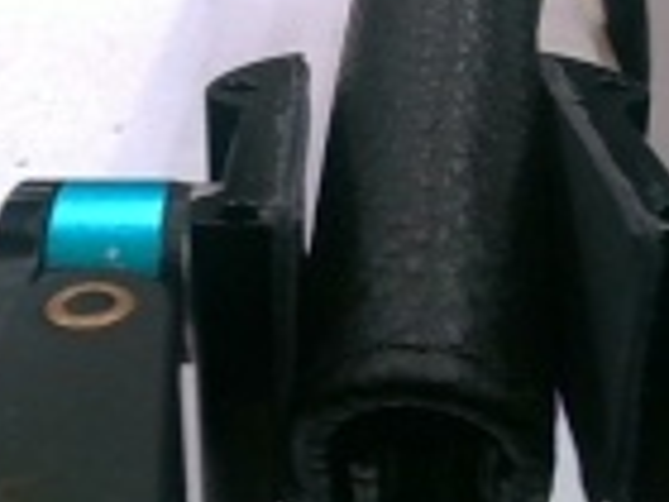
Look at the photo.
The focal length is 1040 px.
Between point (117, 164) and point (250, 174), the one lying at greater depth is point (117, 164).
The camera's distance to point (537, 102) is greater than its distance to point (64, 313) by 30 mm.
As far as I can tell, point (226, 327) is 81 mm from the camera.
Seen from the camera, point (293, 260) lies at a depth of 85 mm.
